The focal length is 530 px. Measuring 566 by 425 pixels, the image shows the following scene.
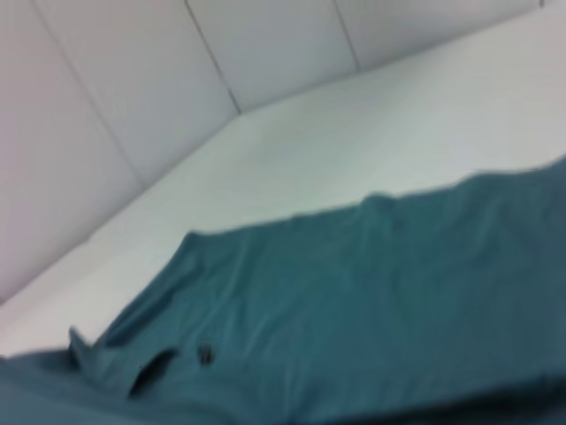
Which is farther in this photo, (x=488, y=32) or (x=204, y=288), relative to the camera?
(x=488, y=32)

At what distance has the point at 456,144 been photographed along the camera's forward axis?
0.643m

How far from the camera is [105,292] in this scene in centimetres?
77.2

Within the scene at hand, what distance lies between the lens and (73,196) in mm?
1115

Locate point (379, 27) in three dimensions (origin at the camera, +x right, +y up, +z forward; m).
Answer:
(0.197, 0.405, 1.163)

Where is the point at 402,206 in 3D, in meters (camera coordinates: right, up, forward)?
(0.119, 0.009, 0.559)

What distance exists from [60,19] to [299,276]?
0.892 metres

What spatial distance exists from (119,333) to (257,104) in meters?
0.966

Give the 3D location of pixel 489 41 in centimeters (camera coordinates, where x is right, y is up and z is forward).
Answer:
(35.9, 31.1, 96.7)

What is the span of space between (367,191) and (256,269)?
0.549 ft

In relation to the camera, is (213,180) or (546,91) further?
(213,180)

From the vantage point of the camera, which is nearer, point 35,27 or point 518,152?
point 518,152

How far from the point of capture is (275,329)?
474 millimetres

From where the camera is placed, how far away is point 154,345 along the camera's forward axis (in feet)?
1.789

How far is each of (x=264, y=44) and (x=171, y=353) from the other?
98.6cm

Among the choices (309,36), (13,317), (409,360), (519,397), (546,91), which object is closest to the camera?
(519,397)

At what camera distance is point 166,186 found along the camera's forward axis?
1165 millimetres

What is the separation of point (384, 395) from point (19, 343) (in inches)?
23.61

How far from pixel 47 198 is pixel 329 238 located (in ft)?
2.363

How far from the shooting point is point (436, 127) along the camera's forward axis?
72.3 centimetres

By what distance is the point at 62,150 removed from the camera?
1.103 meters

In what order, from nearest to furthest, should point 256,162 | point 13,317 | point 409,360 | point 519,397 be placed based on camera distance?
1. point 519,397
2. point 409,360
3. point 13,317
4. point 256,162

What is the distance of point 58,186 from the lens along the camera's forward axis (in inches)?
42.98
